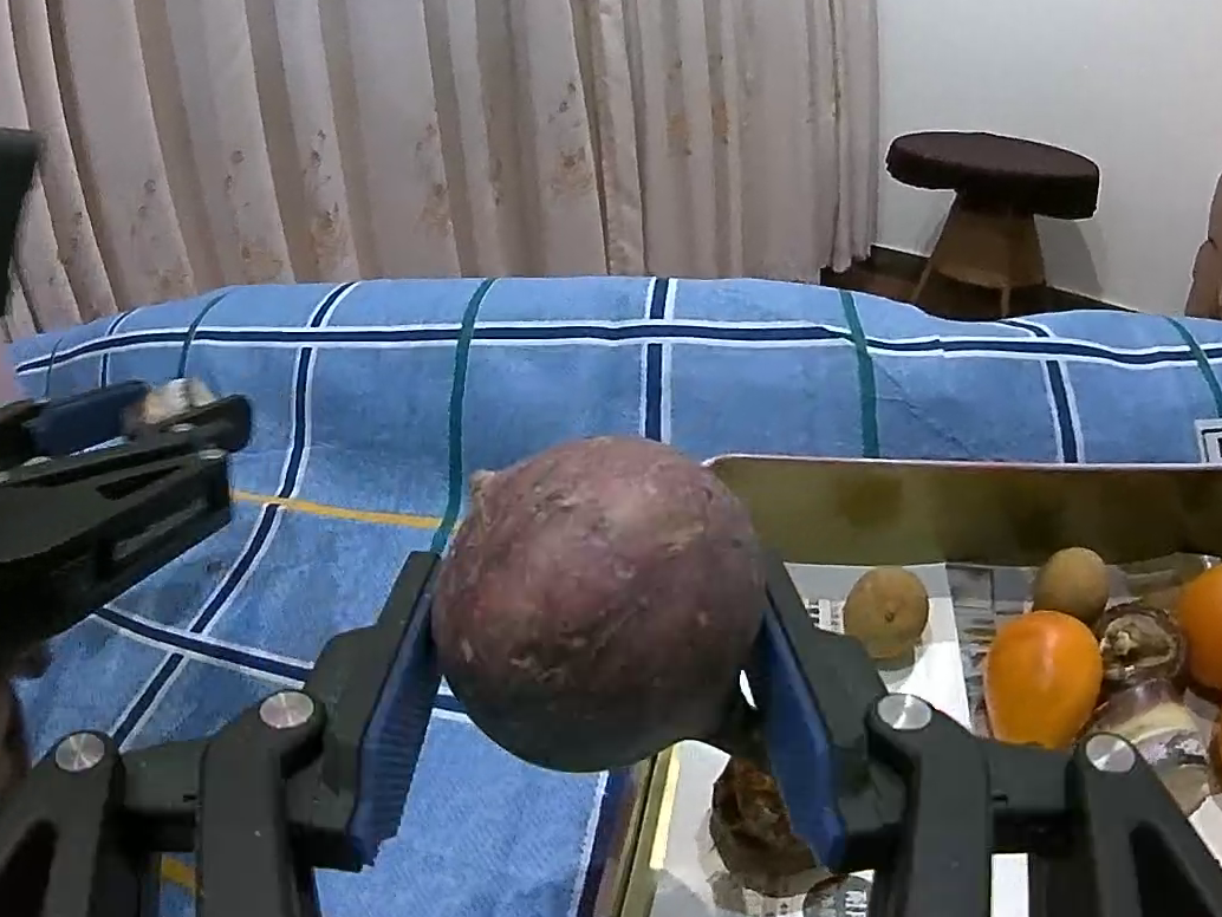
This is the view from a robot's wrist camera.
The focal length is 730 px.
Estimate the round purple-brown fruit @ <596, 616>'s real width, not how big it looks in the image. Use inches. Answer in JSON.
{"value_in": 1.6}
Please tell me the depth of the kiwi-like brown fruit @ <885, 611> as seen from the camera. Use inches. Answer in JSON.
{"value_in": 7.2}
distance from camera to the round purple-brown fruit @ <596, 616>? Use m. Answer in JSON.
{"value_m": 0.080}
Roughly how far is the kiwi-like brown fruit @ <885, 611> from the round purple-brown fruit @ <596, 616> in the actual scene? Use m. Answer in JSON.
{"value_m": 0.137}
